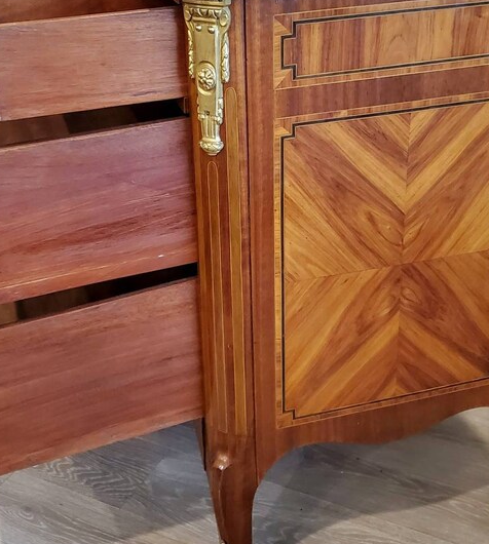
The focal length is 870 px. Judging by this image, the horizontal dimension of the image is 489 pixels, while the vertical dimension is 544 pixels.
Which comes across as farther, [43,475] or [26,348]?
[43,475]

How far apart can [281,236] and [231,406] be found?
0.23 meters

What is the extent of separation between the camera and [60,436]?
3.53 ft

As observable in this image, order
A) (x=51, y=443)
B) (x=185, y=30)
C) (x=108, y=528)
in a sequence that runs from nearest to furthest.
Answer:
(x=185, y=30)
(x=51, y=443)
(x=108, y=528)

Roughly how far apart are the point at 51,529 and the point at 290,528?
369 mm

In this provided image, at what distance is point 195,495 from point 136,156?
0.67m

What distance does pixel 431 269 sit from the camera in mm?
1074

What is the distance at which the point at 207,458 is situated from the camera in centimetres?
118

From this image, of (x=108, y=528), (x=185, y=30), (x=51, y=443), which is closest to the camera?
(x=185, y=30)

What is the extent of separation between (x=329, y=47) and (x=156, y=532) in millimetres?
797

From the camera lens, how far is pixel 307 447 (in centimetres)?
153

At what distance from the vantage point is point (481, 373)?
117 cm

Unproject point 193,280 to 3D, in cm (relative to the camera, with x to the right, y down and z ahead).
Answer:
(-6, 1, 105)

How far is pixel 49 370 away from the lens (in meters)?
1.03

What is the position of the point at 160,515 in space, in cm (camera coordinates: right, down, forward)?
(-13, 38, 137)

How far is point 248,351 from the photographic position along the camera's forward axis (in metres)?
1.04

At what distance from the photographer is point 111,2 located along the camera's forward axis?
1.05 metres

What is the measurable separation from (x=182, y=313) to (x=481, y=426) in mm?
736

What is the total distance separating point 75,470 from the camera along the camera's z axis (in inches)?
58.2

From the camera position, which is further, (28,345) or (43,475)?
(43,475)

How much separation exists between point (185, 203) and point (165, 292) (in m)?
0.11

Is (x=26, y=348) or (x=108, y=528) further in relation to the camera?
(x=108, y=528)

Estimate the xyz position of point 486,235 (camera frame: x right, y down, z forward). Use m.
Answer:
(0.30, -0.05, 1.07)
